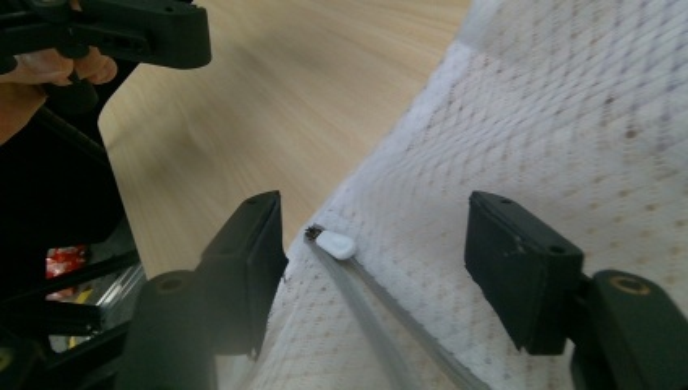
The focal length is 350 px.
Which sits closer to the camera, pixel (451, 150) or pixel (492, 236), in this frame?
pixel (492, 236)
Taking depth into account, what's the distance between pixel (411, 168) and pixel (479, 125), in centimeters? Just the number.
3.3
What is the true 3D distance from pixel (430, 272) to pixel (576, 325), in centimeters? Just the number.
7.2
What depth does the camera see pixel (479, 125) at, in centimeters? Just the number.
13.9
